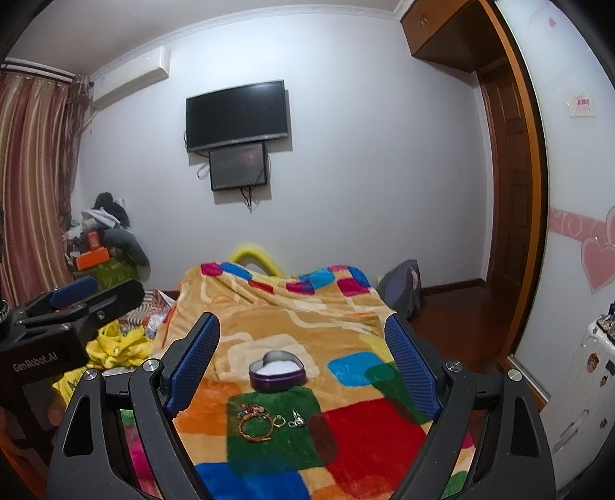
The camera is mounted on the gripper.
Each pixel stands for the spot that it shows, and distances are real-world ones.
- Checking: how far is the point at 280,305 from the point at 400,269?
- 1.08 metres
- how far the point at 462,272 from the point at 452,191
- 0.74 metres
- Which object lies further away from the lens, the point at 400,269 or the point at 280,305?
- the point at 400,269
